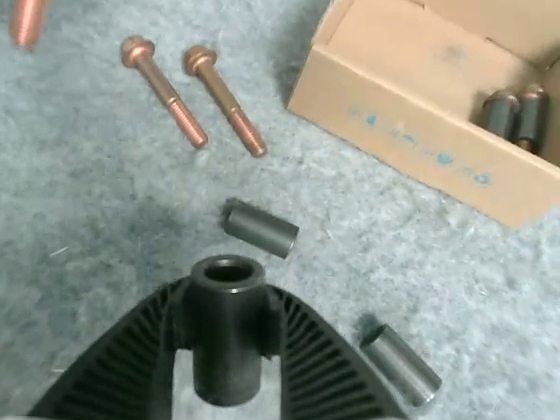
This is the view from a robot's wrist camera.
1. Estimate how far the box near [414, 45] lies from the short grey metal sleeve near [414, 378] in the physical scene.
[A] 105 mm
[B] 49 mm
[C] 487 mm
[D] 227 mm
D
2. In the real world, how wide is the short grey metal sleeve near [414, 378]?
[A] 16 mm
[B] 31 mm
A
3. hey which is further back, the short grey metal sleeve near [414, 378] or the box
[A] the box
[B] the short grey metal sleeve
A
